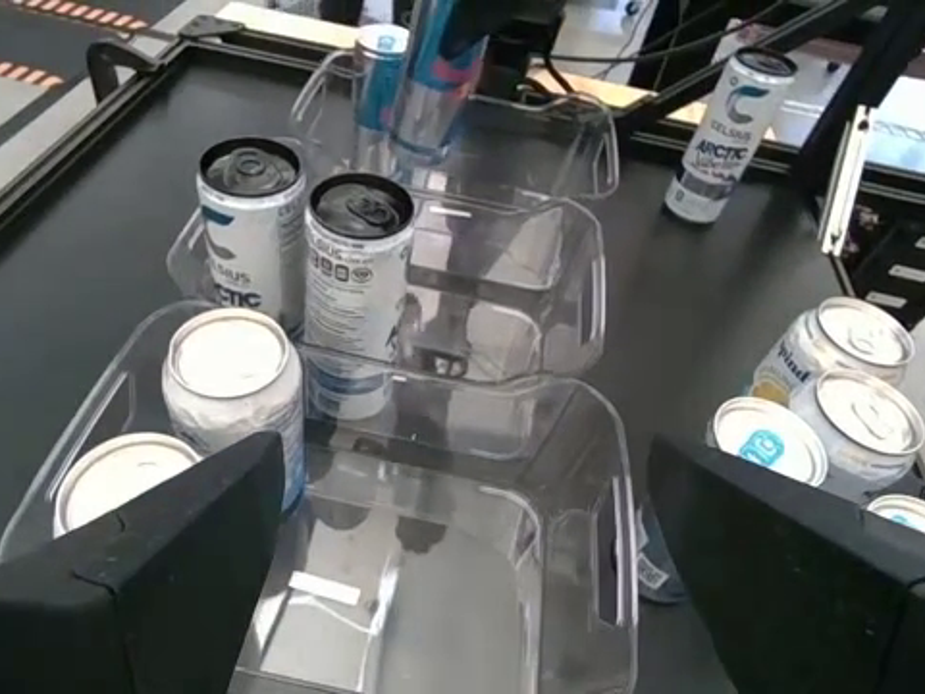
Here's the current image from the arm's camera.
the silver-topped soda can near (845, 336) distance from fingertips (centimetres): 34.4
sideways move to the black-topped can near (361, 209) (centimetres): 4.1 left
approach-axis distance from the jaw tips to the black-topped can near (361, 209) (centimetres): 22.6
